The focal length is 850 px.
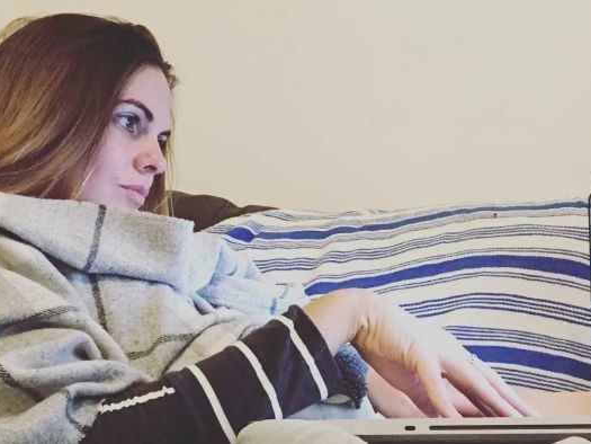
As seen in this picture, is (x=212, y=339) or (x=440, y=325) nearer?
(x=212, y=339)

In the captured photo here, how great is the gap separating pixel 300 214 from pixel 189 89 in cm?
52

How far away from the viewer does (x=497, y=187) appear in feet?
4.81

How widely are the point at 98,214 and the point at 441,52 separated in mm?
907

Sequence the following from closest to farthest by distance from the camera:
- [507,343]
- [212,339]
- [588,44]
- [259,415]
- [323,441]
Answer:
[323,441] < [259,415] < [212,339] < [507,343] < [588,44]

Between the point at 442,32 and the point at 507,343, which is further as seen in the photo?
the point at 442,32

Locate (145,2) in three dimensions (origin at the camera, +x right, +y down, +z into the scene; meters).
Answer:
(-0.32, -0.47, 1.82)

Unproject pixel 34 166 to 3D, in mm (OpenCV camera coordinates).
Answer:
(-276, -59, 904)

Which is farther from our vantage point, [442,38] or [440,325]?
[442,38]

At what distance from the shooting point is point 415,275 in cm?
115

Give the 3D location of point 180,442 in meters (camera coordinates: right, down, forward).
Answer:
(-0.09, 0.16, 0.63)

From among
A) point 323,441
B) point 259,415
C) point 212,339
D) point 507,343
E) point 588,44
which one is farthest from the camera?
point 588,44

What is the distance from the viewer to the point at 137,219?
2.76ft

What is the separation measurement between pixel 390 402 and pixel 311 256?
379 mm

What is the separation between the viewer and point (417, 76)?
156cm

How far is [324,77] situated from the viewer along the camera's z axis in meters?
1.63

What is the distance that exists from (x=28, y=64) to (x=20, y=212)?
0.92ft

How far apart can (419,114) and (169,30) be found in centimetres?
58

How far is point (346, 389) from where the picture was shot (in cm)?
80

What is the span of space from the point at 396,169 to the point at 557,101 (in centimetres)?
30

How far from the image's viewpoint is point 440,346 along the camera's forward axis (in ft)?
2.66

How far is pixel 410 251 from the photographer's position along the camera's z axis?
1.18 meters

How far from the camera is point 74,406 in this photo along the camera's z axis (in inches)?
25.9
